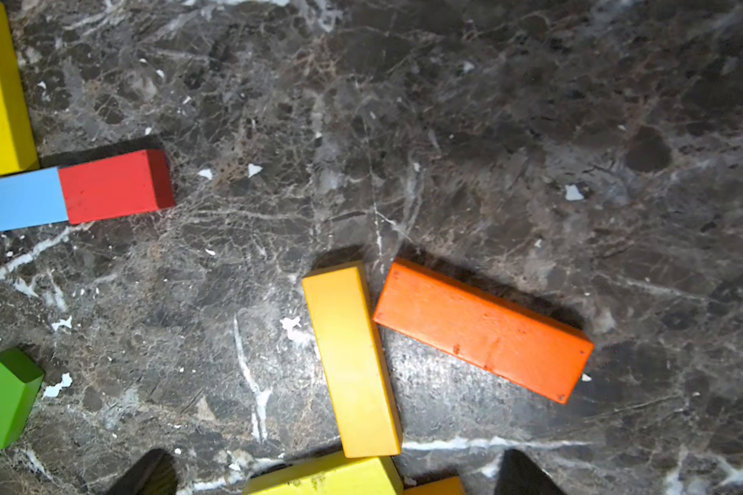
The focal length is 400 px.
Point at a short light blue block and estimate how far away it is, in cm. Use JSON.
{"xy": [26, 202], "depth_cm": 22.5}
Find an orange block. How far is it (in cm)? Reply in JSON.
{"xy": [510, 341], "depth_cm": 17.0}
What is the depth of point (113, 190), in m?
0.21
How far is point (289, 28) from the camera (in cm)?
18.6
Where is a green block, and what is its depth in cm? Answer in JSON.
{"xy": [14, 380], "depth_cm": 25.2}
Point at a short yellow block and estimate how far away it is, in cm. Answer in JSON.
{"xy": [331, 490], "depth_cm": 20.5}
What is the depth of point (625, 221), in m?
0.16
